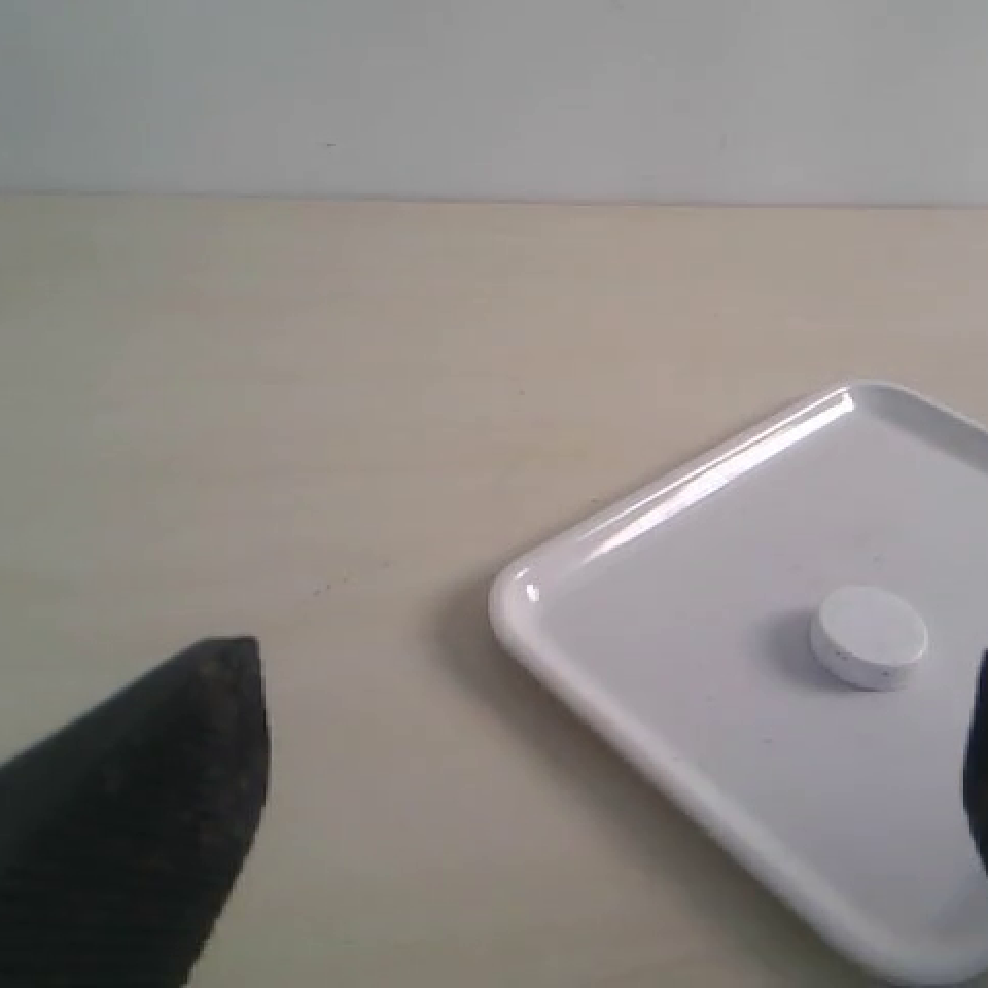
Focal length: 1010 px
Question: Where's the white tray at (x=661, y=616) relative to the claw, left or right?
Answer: right

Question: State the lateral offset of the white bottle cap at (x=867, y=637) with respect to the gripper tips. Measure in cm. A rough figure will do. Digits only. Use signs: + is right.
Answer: 9

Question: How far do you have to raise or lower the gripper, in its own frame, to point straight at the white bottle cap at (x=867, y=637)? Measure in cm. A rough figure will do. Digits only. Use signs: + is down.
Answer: 12

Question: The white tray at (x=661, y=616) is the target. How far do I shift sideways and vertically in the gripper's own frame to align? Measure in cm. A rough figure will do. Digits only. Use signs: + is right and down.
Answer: 1, 12

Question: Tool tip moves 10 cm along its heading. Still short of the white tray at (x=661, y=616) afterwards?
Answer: Yes

